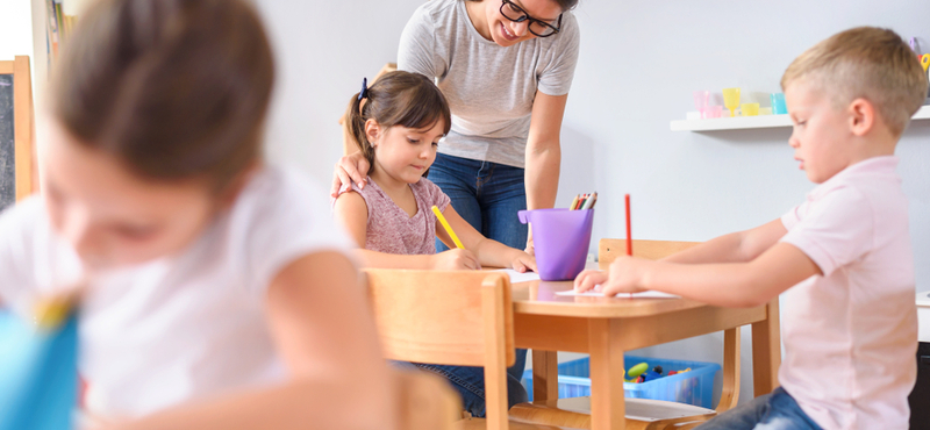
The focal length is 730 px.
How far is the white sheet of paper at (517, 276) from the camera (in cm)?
130.0
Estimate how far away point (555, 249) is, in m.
1.197
